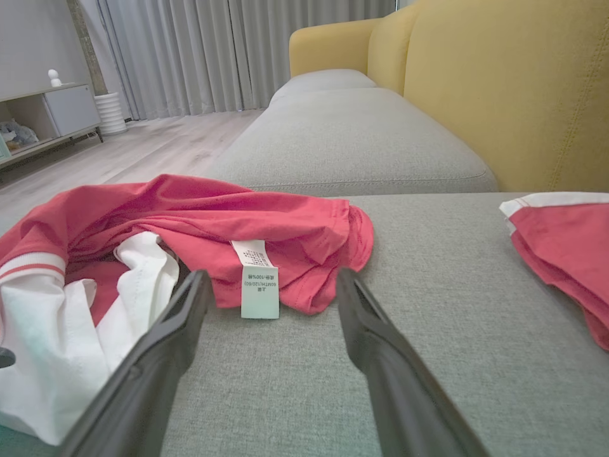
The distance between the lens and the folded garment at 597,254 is 0.209 metres.
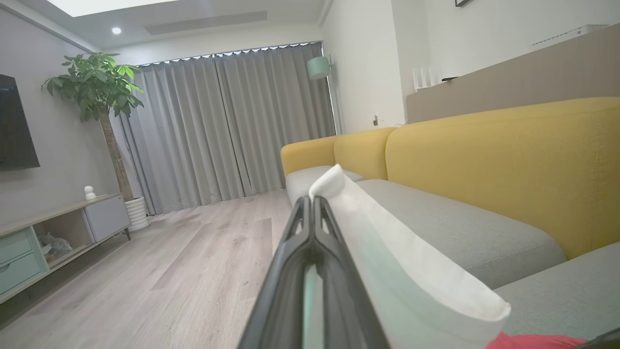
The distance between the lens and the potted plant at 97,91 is 2.256 metres.
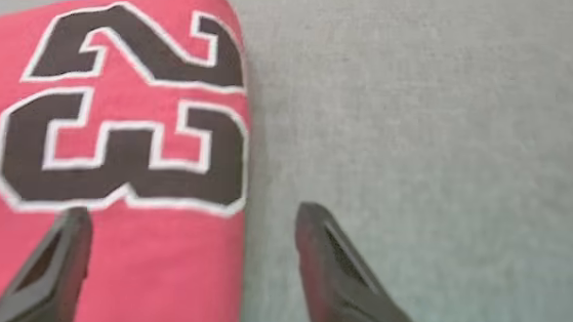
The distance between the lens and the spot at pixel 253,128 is 0.189 metres.
